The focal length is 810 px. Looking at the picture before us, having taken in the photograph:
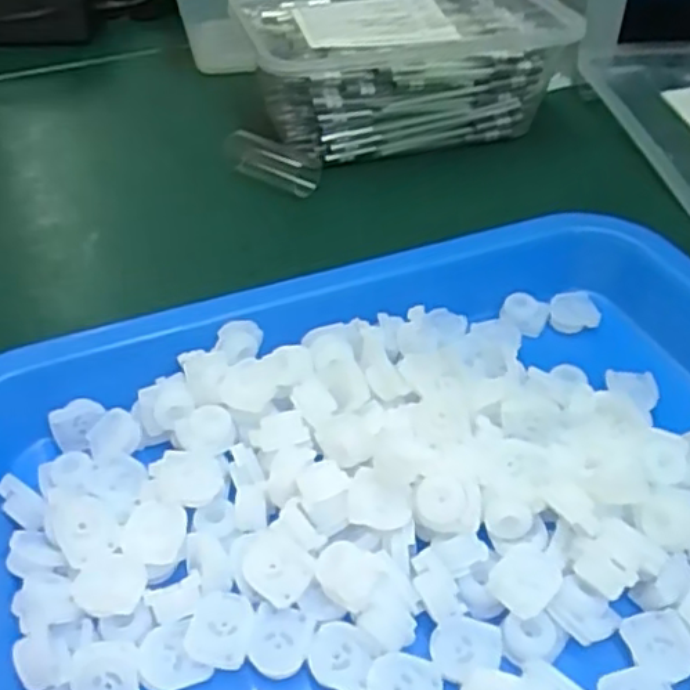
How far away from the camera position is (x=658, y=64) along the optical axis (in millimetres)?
506

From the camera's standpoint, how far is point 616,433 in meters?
0.252

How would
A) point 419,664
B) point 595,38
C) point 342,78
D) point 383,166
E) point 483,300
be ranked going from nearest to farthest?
point 419,664, point 483,300, point 342,78, point 383,166, point 595,38

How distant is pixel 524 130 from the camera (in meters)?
0.466

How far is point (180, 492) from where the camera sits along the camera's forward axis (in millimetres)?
243

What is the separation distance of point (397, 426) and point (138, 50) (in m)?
0.417

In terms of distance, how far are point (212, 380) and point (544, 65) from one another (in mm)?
282

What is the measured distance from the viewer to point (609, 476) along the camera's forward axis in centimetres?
23.8

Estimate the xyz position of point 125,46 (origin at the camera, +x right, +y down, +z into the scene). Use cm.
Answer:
(-15.4, -20.9, 56.0)

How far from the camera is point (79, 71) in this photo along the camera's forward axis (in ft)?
1.781

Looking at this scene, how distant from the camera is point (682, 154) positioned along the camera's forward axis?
1.442 feet

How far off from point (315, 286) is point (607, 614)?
0.152 meters

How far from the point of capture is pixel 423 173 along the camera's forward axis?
46.7 centimetres

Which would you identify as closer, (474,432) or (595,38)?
(474,432)

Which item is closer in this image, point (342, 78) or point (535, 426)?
point (535, 426)

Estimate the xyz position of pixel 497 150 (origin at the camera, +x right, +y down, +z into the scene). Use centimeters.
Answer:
(8.8, -11.3, 46.6)

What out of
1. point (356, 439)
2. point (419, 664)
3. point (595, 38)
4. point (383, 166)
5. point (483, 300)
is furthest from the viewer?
point (595, 38)

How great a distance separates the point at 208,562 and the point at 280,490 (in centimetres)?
3.0

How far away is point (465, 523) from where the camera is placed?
0.766 ft

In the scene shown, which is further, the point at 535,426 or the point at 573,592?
the point at 535,426

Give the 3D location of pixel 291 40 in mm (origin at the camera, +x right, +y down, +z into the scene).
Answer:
(-29, -164, 434)

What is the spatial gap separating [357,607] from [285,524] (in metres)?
0.033

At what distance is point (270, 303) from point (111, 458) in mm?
80
